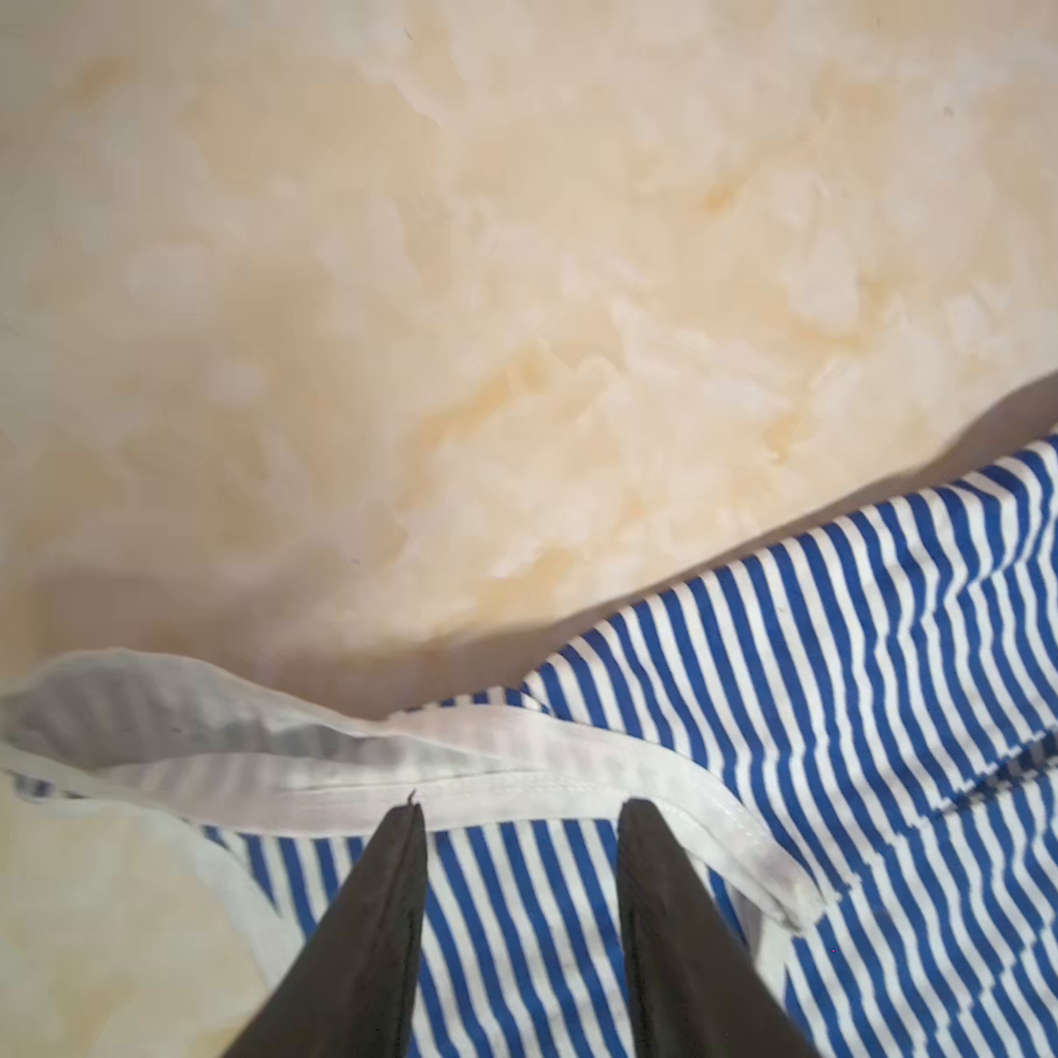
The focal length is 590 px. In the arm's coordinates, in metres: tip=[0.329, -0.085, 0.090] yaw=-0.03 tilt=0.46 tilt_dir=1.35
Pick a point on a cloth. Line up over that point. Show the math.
Cloth: pixel (979, 729)
Where the gripper would land: (482, 686)
Offset right in the picture ≈ 0.167 m
Offset up in the picture ≈ -0.021 m
Picture right, in the arm's axes = (cos(yaw), sin(yaw)) = (cos(-0.03), sin(-0.03)) = (1.000, -0.030)
Picture up, in the arm's axes = (-sin(yaw), cos(yaw)) = (0.030, 1.000)
Move = offset right × picture right + offset up × picture up = 0.167 × (1.000, -0.030) + (-0.021) × (0.030, 1.000) = (0.166, -0.026) m
Target = tip + move = (0.329, -0.085) + (0.166, -0.026) = (0.495, -0.111) m
Distance to move = √(0.166² + (-0.026)²) = 0.168 m
Lined up before the move (within 0.02 m)? 0.168 ≥ 0.02, so no
